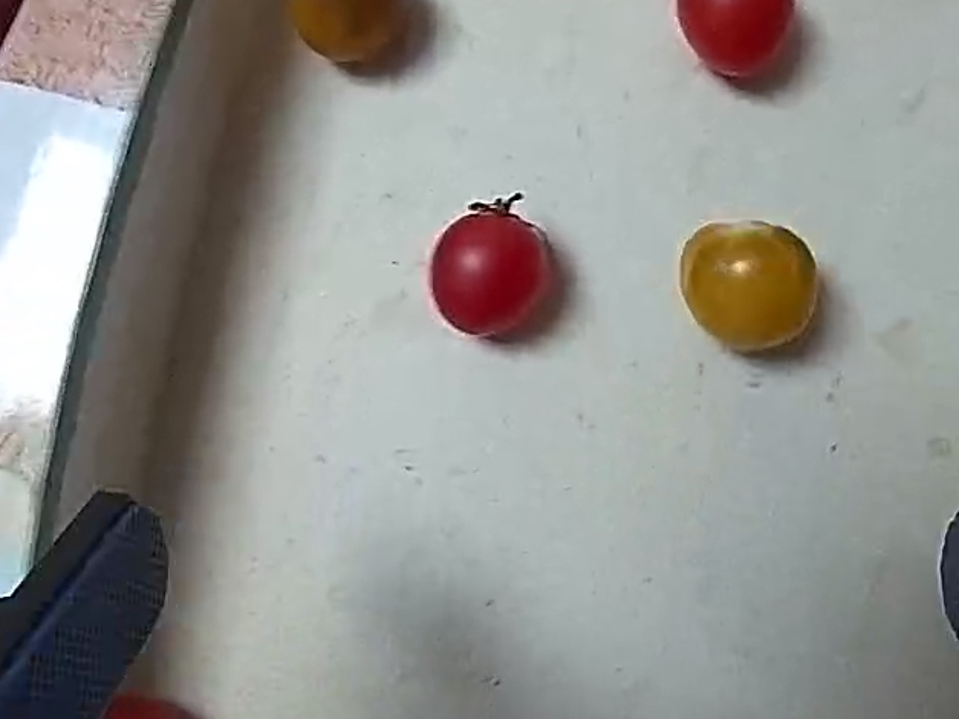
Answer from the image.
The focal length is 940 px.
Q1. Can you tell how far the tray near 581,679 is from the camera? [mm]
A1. 153 mm.

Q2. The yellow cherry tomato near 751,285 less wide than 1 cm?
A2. No.

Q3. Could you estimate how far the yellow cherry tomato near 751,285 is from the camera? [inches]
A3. 6.0 in.

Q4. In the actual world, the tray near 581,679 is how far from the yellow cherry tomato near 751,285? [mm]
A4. 76 mm.

